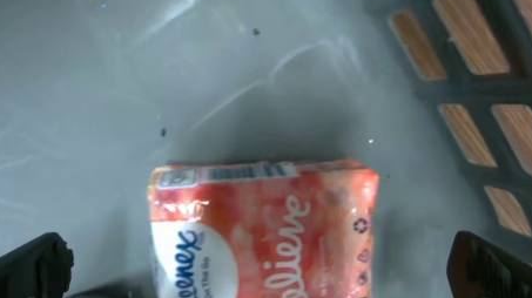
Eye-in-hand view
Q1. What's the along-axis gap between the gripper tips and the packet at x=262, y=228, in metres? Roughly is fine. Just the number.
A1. 0.02

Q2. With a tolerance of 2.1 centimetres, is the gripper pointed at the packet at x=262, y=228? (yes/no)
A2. yes

